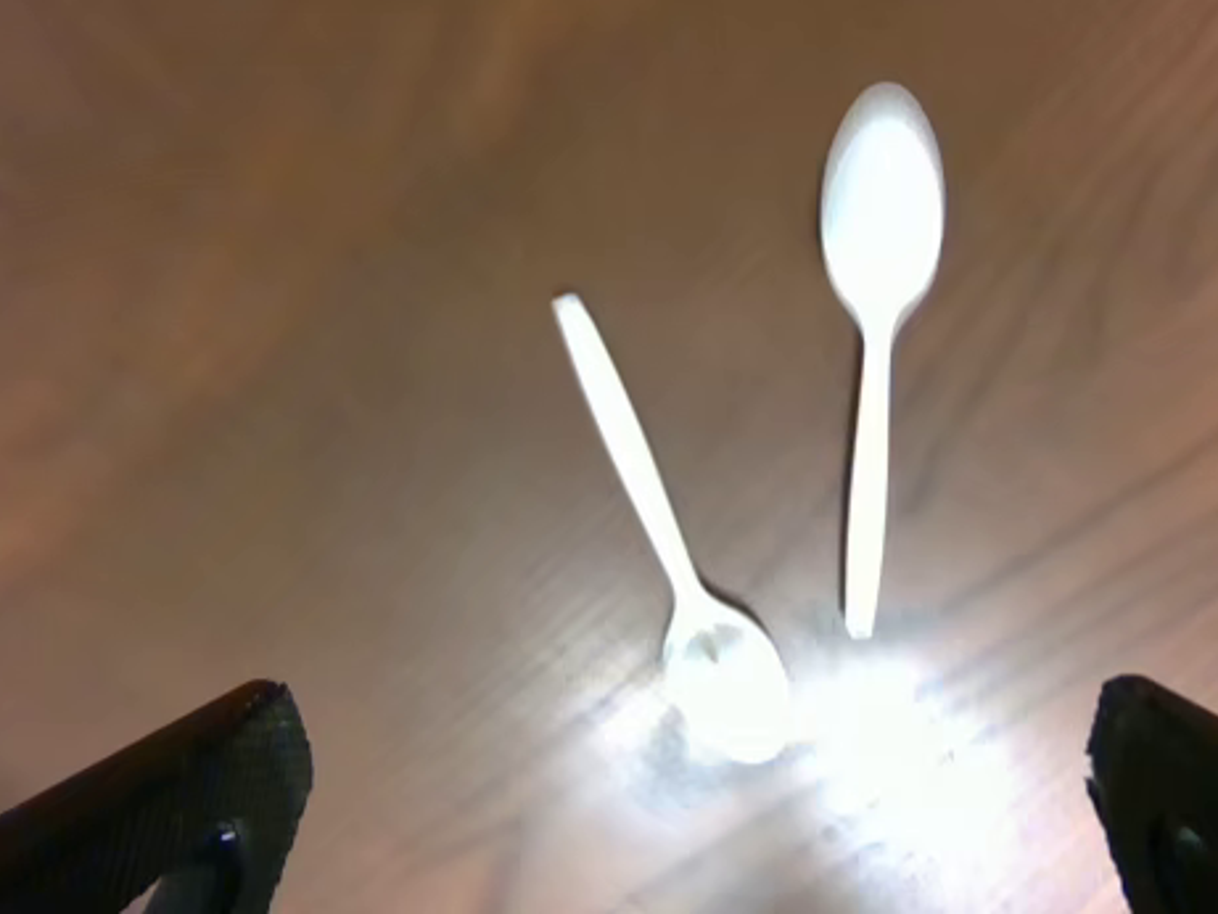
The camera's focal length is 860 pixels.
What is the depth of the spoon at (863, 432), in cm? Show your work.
Real span ≈ 17.3 cm
Edge pixels: (847, 626), (892, 86)
Span in the image = √((892 - 847)² + (626 - 86)²) = 542 px
Distance from the camera = focal length × real span / span in the image = 860 × 17.3 / 542 = 27.5 cm
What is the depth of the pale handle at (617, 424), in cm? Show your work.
Real span ≈ 10.7 cm
Edge pixels: (566, 294), (687, 598)
Span in the image = √((687 - 566)² + (598 - 294)²) = 327 px
Distance from the camera = focal length × real span / span in the image = 860 × 10.7 / 327 = 28.1 cm
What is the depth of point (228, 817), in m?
0.082
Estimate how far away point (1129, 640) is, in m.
0.298
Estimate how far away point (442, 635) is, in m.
0.285
